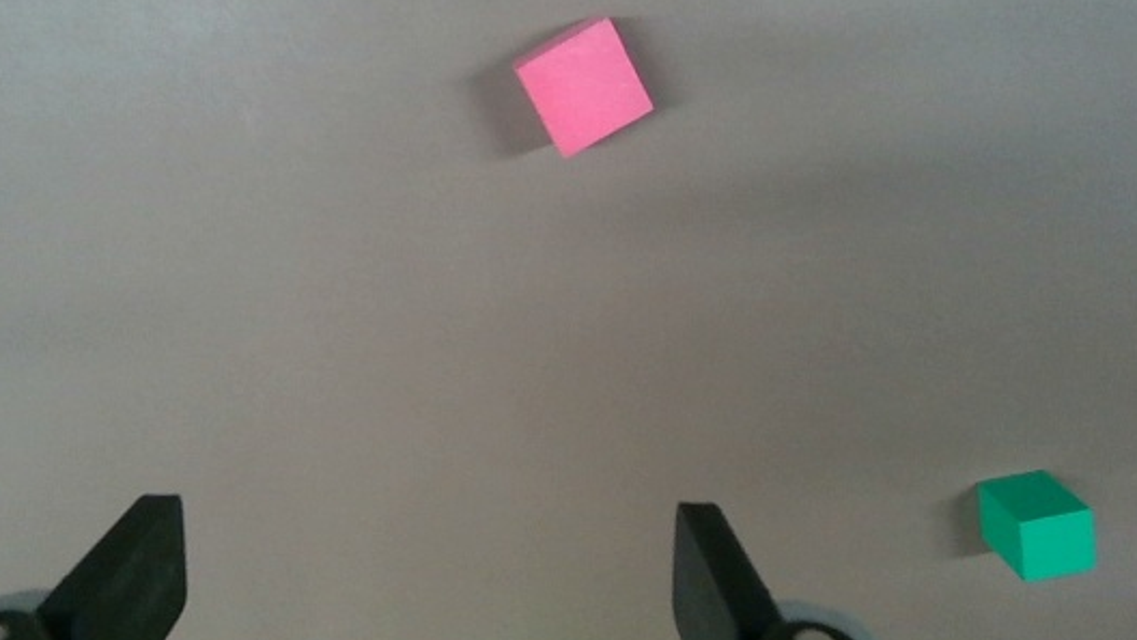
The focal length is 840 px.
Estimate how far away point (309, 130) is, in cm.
54.1
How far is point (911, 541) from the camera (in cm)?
62.2
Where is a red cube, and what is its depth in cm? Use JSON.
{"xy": [586, 82], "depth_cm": 47.6}
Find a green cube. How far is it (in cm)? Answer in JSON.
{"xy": [1034, 522], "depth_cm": 56.3}
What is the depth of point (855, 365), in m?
0.584
